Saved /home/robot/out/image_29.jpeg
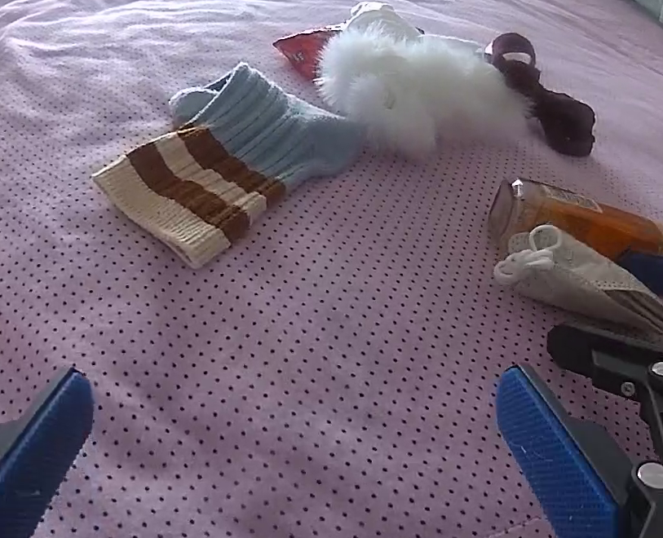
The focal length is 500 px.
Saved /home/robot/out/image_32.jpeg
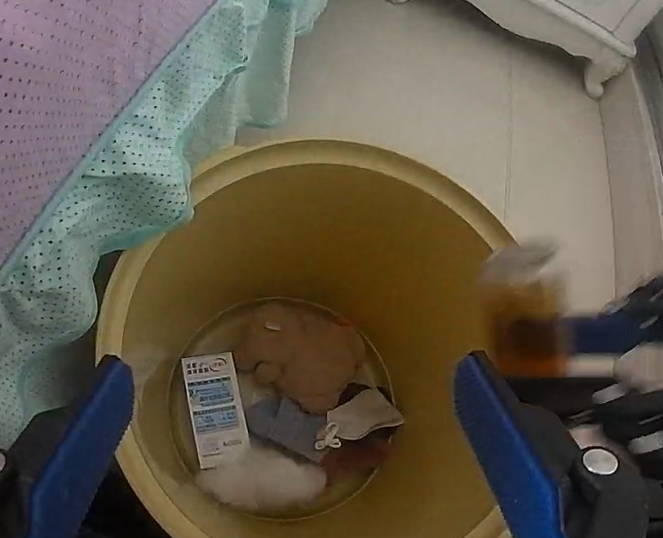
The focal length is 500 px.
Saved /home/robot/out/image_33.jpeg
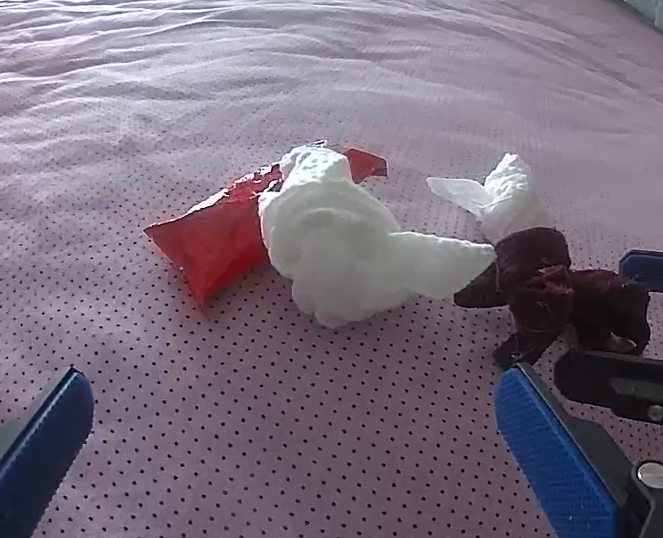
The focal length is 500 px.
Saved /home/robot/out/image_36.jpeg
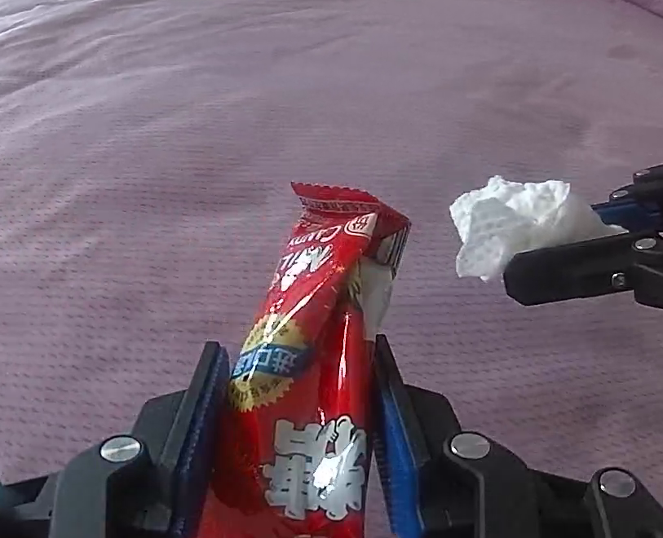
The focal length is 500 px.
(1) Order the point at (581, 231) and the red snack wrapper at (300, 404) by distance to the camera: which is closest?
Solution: The red snack wrapper at (300, 404)
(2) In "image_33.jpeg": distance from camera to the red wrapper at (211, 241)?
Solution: Around 0.184 m
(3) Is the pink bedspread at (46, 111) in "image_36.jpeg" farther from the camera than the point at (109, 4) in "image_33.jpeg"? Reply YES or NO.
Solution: NO
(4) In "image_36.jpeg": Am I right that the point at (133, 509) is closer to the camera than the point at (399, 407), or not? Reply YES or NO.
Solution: YES
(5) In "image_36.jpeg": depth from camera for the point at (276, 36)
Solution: Around 0.391 m
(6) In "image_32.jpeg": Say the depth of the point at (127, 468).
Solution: Around 0.214 m
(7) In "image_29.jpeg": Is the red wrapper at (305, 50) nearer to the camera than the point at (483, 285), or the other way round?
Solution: The point at (483, 285)
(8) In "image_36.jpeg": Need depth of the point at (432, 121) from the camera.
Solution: Around 0.314 m
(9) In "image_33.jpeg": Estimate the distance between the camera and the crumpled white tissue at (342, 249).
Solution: Around 0.162 m
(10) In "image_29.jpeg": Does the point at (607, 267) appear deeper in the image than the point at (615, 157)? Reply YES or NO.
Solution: NO
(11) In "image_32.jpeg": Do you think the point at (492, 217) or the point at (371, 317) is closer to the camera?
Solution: The point at (492, 217)
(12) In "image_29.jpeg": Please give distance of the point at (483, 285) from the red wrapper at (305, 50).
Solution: Around 0.185 m
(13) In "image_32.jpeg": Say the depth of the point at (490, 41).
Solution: Around 0.855 m
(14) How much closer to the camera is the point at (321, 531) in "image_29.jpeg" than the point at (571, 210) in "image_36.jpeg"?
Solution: 0.029 m
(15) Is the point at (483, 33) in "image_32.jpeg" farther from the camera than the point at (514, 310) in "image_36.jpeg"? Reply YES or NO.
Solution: YES
